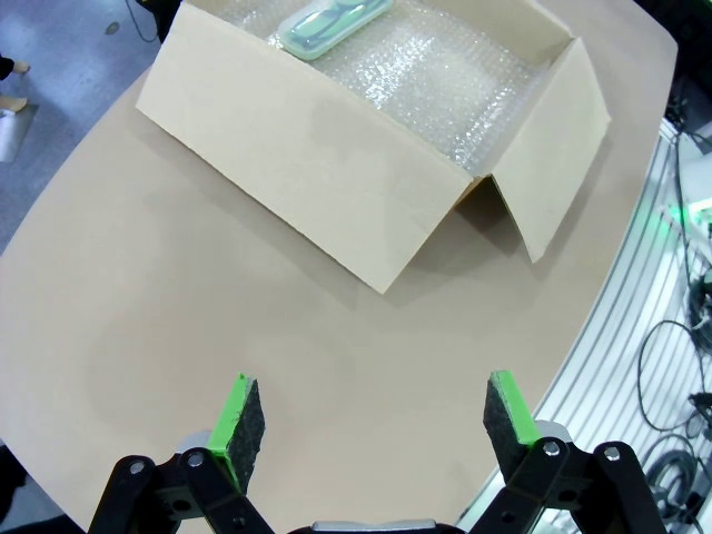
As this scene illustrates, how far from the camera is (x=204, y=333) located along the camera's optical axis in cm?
36.8

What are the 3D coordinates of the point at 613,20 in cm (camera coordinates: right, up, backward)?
(45.4, 44.4, -50.3)

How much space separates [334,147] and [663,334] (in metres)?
0.65

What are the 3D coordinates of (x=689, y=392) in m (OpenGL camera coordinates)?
(0.643, -0.229, -0.561)

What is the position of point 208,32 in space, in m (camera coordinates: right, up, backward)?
(-0.144, 0.236, -0.329)

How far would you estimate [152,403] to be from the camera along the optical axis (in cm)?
35.2

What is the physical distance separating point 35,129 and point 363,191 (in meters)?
1.89

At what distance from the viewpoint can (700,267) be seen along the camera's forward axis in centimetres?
61.1

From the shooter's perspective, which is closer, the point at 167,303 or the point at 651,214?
the point at 167,303

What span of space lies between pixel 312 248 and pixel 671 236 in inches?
26.98

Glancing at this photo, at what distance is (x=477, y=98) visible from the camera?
427 mm

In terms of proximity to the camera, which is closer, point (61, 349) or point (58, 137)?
point (61, 349)

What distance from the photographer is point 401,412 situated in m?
0.37

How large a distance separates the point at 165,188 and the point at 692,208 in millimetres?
906

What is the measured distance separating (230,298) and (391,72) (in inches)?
11.99

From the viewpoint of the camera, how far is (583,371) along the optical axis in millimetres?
537

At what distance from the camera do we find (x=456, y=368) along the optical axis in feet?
1.27

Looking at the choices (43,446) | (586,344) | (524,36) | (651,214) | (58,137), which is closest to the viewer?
(43,446)

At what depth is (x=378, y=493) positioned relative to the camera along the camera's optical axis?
1.176 ft

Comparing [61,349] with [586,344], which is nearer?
[61,349]

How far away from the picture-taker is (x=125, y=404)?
34.8cm

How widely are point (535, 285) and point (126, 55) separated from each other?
189.8cm

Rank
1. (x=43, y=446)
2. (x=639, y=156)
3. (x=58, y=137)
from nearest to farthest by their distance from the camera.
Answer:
1. (x=43, y=446)
2. (x=639, y=156)
3. (x=58, y=137)
